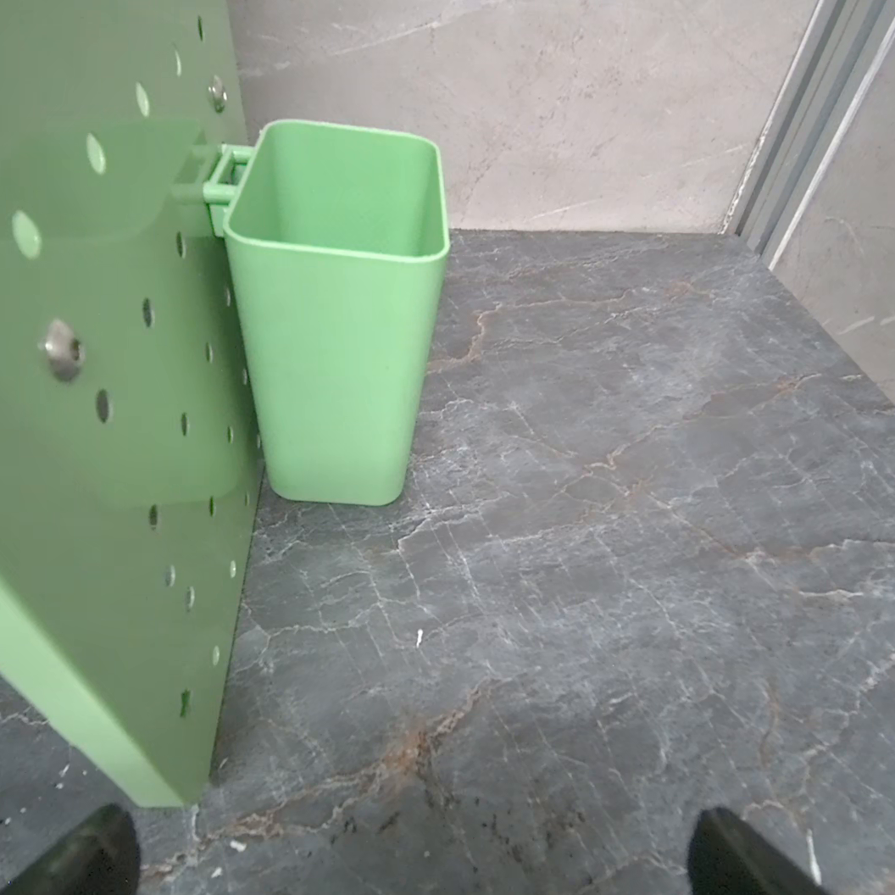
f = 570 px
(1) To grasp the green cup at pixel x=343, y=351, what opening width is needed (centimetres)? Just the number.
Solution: 6.2
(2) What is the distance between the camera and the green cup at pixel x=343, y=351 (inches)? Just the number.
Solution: 7.1
